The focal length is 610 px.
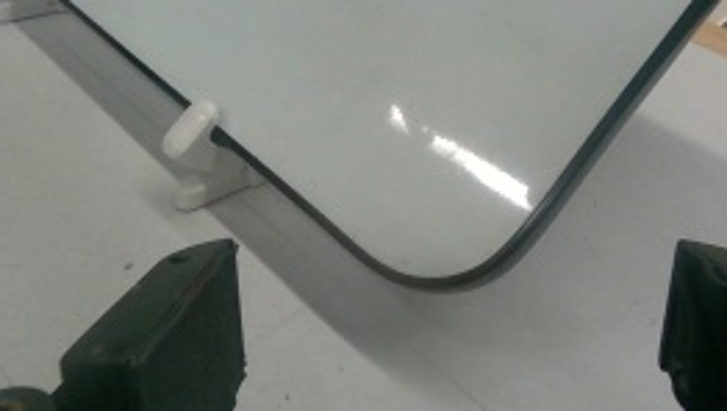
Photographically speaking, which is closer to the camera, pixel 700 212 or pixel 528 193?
pixel 528 193

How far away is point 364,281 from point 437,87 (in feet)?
0.225

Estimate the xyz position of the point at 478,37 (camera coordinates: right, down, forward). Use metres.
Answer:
(0.033, -0.048, 0.175)

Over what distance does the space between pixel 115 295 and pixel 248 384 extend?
0.054 meters

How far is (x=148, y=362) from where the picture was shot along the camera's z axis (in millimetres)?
67

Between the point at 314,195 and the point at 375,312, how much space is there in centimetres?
4.3

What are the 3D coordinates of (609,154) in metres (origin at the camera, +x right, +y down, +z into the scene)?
(0.112, -0.023, 0.269)

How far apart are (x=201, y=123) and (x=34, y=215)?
0.227 feet

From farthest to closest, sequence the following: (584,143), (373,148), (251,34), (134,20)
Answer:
(134,20)
(251,34)
(373,148)
(584,143)

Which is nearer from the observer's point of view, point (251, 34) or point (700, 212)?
point (251, 34)

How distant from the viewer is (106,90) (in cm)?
27.5

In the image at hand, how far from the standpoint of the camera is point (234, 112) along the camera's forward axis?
0.676 ft

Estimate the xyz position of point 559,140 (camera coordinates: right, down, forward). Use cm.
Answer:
(5.1, -1.7, 15.6)

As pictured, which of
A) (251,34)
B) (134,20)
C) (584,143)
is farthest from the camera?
(134,20)

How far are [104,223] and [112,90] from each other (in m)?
0.085

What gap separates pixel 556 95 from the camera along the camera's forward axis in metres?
0.160

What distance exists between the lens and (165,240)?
0.211 m

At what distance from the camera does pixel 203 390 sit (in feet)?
0.271

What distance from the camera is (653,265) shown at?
218 mm

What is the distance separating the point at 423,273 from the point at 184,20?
0.136 meters

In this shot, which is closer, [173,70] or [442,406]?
[442,406]

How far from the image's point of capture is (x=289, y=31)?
20.6cm

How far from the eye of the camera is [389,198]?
0.567ft
